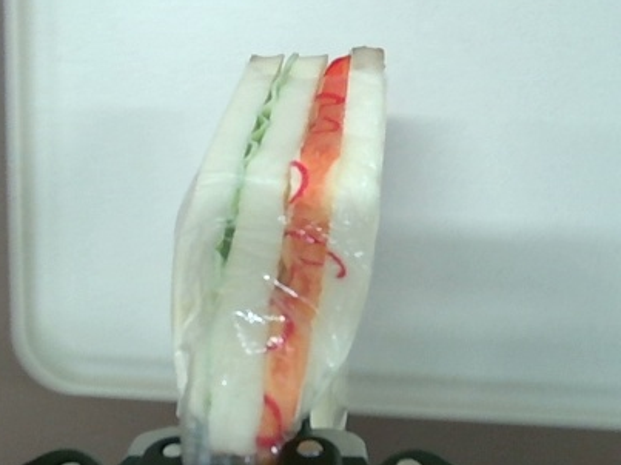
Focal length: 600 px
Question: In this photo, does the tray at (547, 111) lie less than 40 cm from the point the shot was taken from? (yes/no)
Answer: Yes.

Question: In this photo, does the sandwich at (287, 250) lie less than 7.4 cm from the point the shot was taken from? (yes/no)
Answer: No.

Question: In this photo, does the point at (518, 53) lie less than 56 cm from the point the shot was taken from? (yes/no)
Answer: Yes.

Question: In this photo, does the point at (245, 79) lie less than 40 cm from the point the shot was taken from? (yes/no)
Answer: Yes.

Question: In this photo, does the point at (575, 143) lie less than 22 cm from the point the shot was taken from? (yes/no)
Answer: No.

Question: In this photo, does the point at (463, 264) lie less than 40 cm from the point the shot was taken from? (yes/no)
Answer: Yes.

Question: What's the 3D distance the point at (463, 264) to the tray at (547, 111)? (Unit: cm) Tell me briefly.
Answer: Roughly 9.0 cm in a straight line.

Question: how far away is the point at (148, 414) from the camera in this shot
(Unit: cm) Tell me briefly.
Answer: Close to 34.1 cm.

